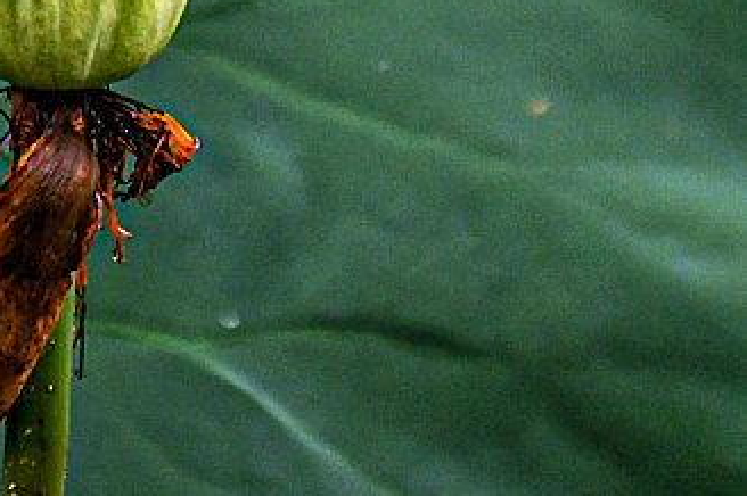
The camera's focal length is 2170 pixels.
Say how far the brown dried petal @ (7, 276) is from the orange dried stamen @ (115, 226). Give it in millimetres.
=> 50 mm.
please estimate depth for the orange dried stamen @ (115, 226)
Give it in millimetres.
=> 552 mm.
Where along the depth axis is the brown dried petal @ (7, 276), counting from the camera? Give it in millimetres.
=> 509 mm.
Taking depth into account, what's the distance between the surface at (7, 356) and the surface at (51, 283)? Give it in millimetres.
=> 20 mm.
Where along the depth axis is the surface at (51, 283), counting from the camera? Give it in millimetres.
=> 506 mm.
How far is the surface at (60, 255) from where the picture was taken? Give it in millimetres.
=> 506 mm.
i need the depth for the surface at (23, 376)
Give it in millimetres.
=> 508 mm.
